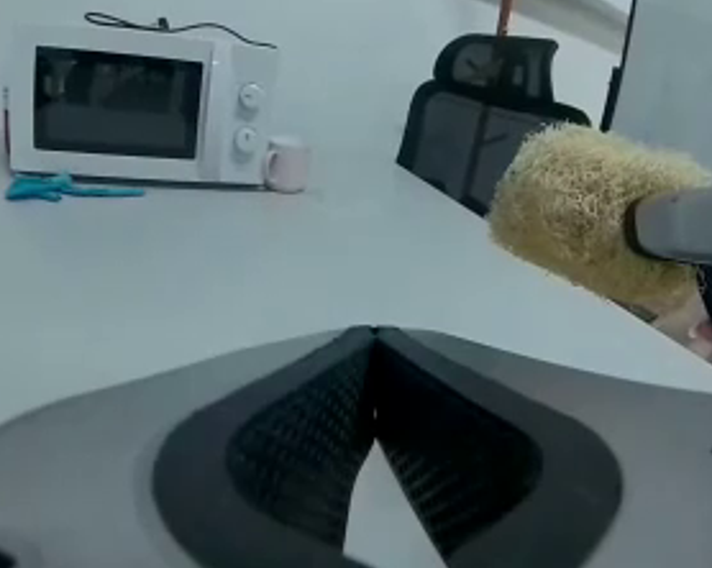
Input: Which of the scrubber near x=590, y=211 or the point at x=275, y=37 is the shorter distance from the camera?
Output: scrubber near x=590, y=211
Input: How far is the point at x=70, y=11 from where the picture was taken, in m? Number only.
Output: 0.683
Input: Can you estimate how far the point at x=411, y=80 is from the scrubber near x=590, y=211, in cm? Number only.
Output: 118.5
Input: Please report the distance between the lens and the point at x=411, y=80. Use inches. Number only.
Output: 44.6
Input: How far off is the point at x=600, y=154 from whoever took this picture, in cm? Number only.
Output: 13.3
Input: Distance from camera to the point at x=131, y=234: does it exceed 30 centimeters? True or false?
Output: True.
